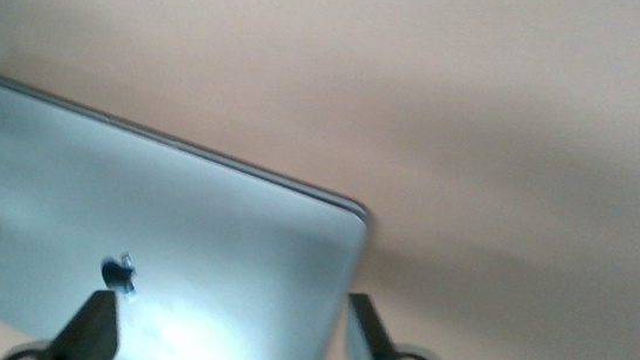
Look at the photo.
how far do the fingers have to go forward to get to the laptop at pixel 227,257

13.6 cm

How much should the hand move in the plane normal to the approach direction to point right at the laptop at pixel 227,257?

1.3 cm to the left and 3.3 cm down

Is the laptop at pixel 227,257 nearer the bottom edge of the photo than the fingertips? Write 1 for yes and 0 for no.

0

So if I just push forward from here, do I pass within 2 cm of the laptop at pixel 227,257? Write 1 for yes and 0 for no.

0

